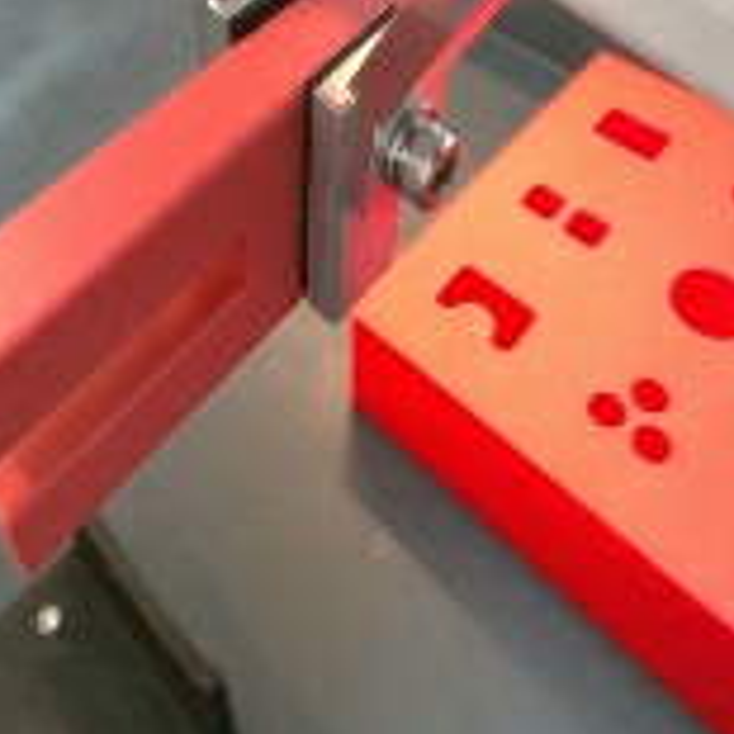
camera distance difference the point at [707, 324] vs the point at [561, 419]: 5.7 cm
range the point at [352, 461] to the point at [314, 603]: 6.2 cm
farther item, the point at [314, 603] vs the point at [26, 125]: The point at [26, 125]
the point at [191, 513] distance to camera: 35.3 cm
